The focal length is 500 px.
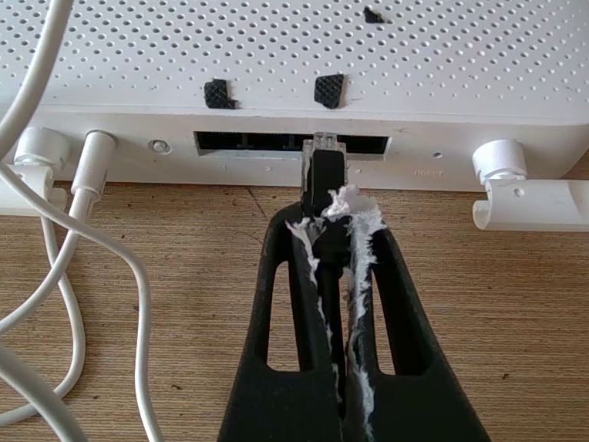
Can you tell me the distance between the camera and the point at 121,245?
0.427ft

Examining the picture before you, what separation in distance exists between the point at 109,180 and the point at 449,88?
0.106m

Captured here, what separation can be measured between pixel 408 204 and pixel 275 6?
0.239 ft

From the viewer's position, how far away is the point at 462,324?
145mm

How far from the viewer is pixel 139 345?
0.134 metres

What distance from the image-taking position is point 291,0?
154 mm

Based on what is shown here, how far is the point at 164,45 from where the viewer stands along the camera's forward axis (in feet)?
0.468

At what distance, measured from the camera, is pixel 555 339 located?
143mm

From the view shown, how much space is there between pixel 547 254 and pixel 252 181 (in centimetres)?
9.4

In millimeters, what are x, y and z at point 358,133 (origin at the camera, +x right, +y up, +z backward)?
(17, 24, -140)

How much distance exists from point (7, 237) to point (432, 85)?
0.133 m

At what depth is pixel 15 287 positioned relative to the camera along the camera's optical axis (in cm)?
14.4

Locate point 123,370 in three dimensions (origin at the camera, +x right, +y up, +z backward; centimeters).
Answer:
(-4.6, -4.0, -13.3)

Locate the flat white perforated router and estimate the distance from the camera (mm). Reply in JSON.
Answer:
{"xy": [282, 44], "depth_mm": 144}

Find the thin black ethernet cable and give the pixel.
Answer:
(322, 175)

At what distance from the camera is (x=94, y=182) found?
131mm
